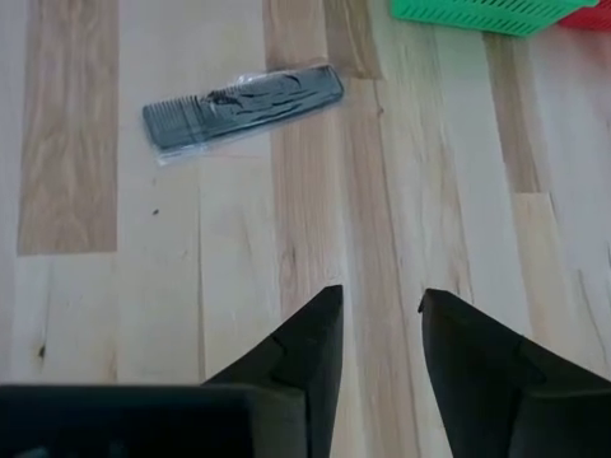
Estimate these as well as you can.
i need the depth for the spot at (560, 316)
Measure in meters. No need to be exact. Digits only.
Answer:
0.28
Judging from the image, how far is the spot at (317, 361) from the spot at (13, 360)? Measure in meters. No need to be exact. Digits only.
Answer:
0.21
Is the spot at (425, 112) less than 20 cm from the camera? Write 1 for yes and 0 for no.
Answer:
0
